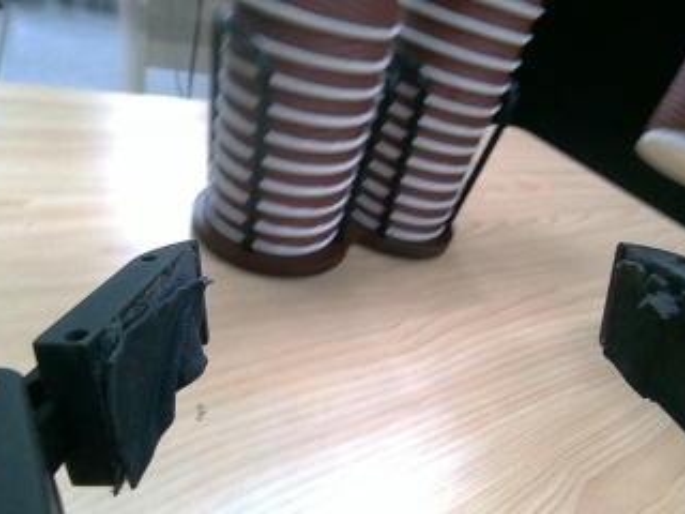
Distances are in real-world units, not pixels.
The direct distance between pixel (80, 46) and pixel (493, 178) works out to 270 centimeters.
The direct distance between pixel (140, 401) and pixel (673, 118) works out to 31 centimeters.
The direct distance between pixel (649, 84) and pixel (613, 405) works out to 121 centimeters.
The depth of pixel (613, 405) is 27 centimeters.
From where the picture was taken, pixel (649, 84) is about 116 centimeters away.
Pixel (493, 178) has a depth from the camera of 53 centimeters.
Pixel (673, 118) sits 26 centimeters from the camera.
